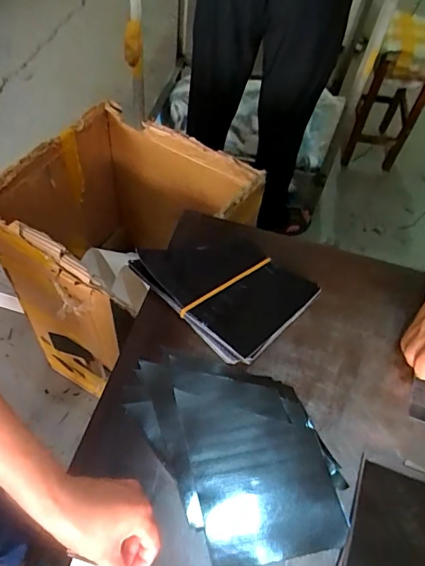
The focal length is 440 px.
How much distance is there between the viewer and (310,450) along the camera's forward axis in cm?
47.2

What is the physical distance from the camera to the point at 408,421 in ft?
1.682

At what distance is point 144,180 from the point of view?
1164mm

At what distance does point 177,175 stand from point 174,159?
0.136 ft

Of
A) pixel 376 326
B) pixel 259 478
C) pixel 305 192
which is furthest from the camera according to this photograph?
pixel 305 192

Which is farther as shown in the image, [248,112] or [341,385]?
[248,112]

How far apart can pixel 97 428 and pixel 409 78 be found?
1756 millimetres

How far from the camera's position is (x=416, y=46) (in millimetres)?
1797

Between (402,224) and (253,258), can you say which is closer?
(253,258)

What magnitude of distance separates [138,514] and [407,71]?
182.5 cm

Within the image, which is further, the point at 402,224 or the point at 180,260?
the point at 402,224

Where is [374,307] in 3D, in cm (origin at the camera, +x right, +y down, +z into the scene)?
(21.2, 3.9, 60.7)

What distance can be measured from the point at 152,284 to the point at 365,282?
29.3cm

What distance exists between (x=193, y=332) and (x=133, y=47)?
3.911 feet

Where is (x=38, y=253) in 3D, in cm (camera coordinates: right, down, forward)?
(-33.0, -5.1, 82.9)

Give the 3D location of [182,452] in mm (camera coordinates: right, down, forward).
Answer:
(-32, 184, 451)

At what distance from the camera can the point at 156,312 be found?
574mm

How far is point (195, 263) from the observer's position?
1.966 feet

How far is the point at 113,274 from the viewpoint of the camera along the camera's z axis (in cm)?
124.2

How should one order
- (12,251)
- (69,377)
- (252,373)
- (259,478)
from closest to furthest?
(259,478) → (252,373) → (12,251) → (69,377)

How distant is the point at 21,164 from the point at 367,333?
0.710m

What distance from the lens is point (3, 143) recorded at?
189.1 cm

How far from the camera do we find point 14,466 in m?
0.309
